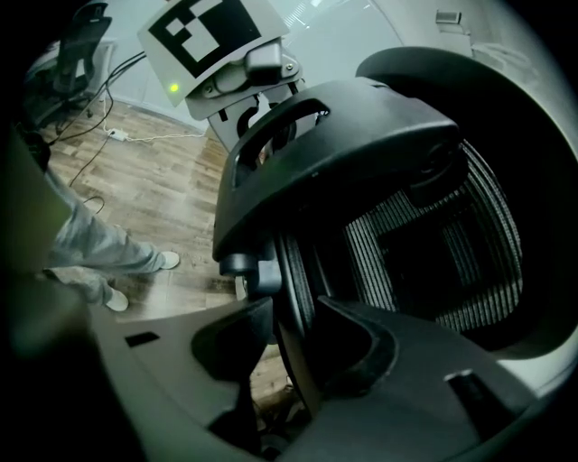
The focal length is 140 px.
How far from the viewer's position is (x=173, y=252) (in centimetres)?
73.0

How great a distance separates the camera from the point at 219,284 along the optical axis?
84.6cm

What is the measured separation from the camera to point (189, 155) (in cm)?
109.4

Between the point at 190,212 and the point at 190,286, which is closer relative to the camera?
the point at 190,286

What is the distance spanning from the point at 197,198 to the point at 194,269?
59.3 centimetres

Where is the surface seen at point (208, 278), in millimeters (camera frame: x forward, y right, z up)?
(818, -588, -333)

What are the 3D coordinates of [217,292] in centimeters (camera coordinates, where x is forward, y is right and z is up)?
(81.3, -52.4, -43.1)

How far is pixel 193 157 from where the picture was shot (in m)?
1.125

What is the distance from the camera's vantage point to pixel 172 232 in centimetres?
77.3

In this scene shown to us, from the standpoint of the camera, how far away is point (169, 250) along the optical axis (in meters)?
0.714

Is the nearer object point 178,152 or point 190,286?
point 190,286

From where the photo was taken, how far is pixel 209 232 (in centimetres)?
96.8

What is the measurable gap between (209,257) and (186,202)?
0.493 meters

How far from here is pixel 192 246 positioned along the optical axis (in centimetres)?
83.6

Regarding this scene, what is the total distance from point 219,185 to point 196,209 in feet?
1.222

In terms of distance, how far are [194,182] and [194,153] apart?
424 mm
